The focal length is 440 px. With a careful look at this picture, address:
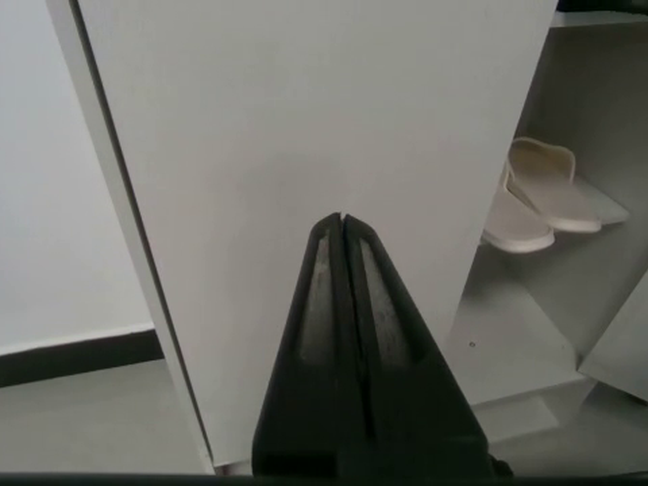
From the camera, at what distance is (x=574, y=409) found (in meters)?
0.67

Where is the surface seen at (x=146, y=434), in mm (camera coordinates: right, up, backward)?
(-296, -320, -710)

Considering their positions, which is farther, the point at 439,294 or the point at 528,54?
the point at 439,294

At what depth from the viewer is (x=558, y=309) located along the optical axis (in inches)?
26.06

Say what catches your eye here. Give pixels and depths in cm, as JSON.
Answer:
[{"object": "white slippers", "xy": [546, 196], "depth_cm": 52.3}]

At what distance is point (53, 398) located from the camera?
0.73 m

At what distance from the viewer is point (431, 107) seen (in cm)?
29.1

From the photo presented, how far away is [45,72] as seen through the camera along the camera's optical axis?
51.3cm

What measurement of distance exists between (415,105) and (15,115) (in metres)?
0.52

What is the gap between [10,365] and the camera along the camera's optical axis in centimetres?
72.4

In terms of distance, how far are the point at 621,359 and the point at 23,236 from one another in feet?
2.80

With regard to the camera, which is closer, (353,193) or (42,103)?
(353,193)

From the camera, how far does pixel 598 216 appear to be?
0.52m

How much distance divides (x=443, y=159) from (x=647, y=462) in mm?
666

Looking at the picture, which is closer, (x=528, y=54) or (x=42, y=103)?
(x=528, y=54)

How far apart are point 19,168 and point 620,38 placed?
2.522 feet

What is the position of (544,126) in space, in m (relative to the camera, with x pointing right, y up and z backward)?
(0.321, 0.170, -0.643)

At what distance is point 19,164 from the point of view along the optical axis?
0.57 m
